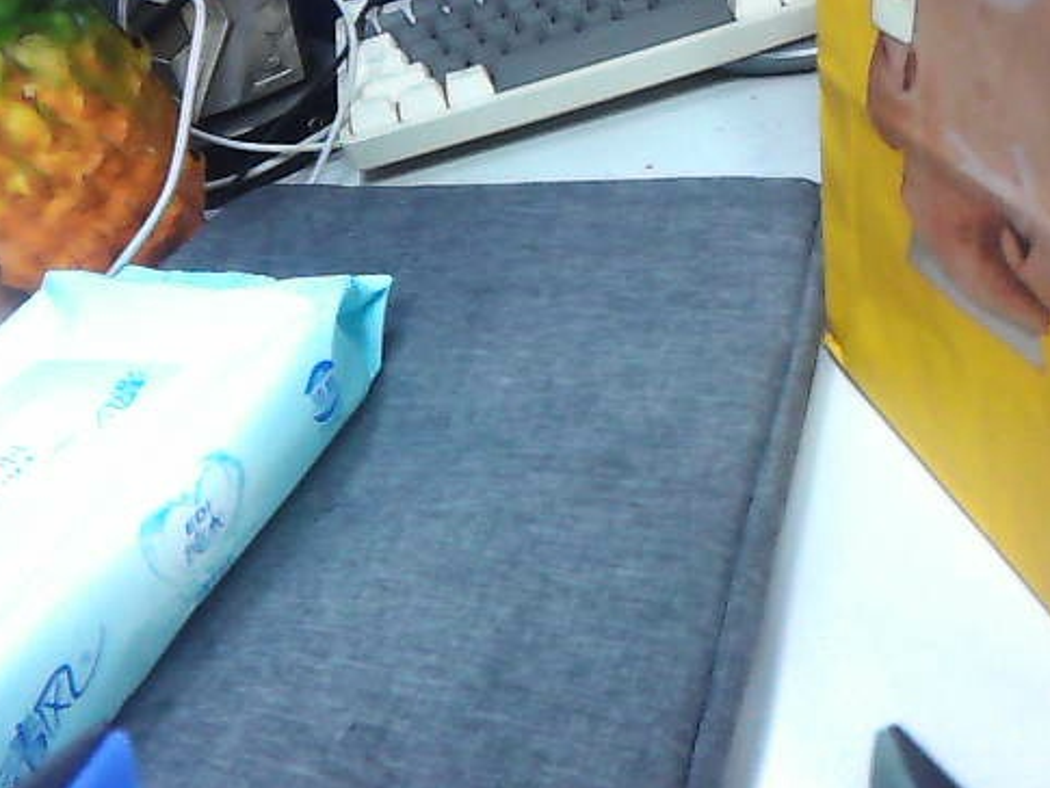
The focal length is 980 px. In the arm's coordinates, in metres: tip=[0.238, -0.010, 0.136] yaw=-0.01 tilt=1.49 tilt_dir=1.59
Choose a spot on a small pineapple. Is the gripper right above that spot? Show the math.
Small pineapple: at (42, 109)
Spot straight below the gripper: below the image
Offset right in the image ≈ -0.216 m
Offset up in the image ≈ 0.309 m
Image right, in the arm's axes = (cos(yaw), sin(yaw)) = (cos(-0.01), sin(-0.01)) = (1.000, -0.010)
Image up, in the arm's axes = (-sin(yaw), cos(yaw)) = (0.010, 1.000)
Move = offset right × image right + offset up × image up = -0.216 × (1.000, -0.010) + 0.309 × (0.010, 1.000) = (-0.213, 0.311) m
Target = tip + move = (0.238, -0.010) + (-0.213, 0.311) = (0.025, 0.301) m
Distance to move = √((-0.213)² + 0.311²) = 0.377 m
Lined up (within 0.02 m)? 0.377 ≥ 0.02, so no
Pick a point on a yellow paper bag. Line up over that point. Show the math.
Yellow paper bag: at (1046, 174)
Spot straight below the gripper: below the image
Offset right in the image ≈ 0.090 m
Offset up in the image ≈ 0.110 m
Image right, in the arm's axes = (cos(yaw), sin(yaw)) = (cos(-0.01), sin(-0.01)) = (1.000, -0.010)
Image up, in the arm's axes = (-sin(yaw), cos(yaw)) = (0.010, 1.000)
Move = offset right × image right + offset up × image up = 0.090 × (1.000, -0.010) + 0.110 × (0.010, 1.000) = (0.091, 0.109) m
Target = tip + move = (0.238, -0.010) + (0.091, 0.109) = (0.329, 0.099) m
Distance to move = √(0.091² + 0.109²) = 0.142 m
Lined up to begin with (within 0.02 m)? 0.142 ≥ 0.02, so no
